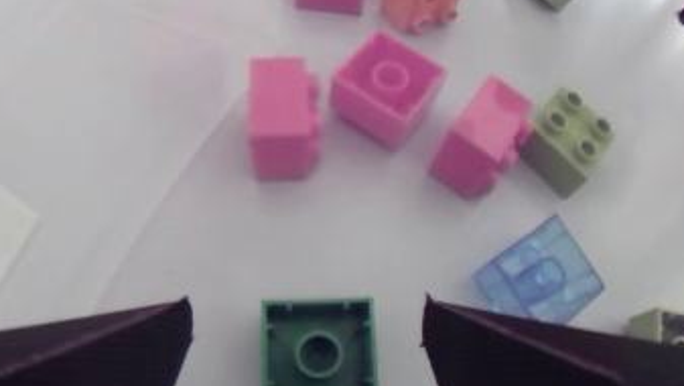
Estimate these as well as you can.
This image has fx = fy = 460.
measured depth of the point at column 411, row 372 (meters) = 0.140
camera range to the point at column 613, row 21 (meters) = 0.225
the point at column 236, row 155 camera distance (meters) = 0.167
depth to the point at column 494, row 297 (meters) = 0.144
